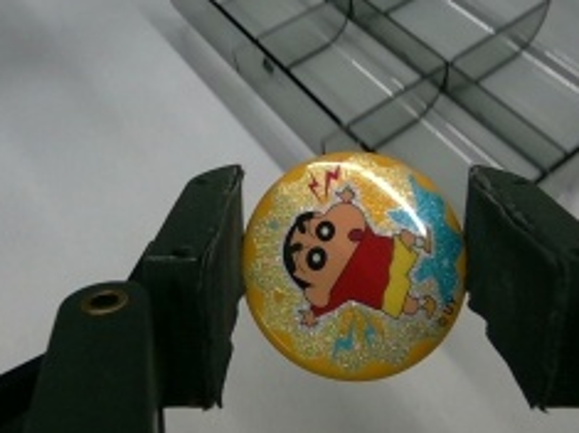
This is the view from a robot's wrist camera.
For the round glittery yellow cartoon badge at x=353, y=244, the width is 36 millimetres.
Seen from the camera, the round glittery yellow cartoon badge at x=353, y=244 lies at a depth of 87 millimetres.
